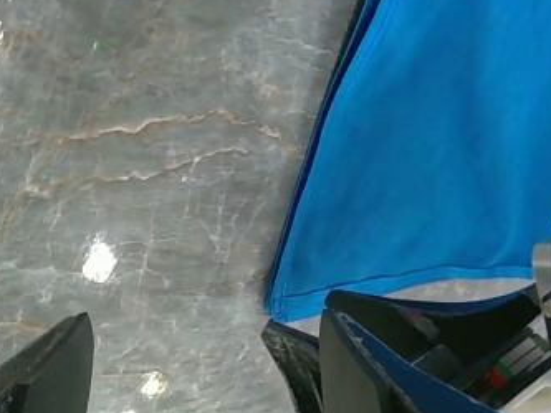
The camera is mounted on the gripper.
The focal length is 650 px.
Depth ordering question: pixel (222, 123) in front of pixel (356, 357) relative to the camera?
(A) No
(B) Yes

(A)

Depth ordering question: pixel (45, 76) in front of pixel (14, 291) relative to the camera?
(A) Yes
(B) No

(A)

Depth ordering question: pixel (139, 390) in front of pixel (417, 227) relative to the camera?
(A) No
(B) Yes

(B)

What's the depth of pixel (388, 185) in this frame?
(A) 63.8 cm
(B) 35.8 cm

(B)

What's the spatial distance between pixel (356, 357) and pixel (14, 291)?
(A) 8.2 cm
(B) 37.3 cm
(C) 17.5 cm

(C)

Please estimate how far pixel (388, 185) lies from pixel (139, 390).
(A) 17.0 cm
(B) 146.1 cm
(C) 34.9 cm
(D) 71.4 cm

(A)

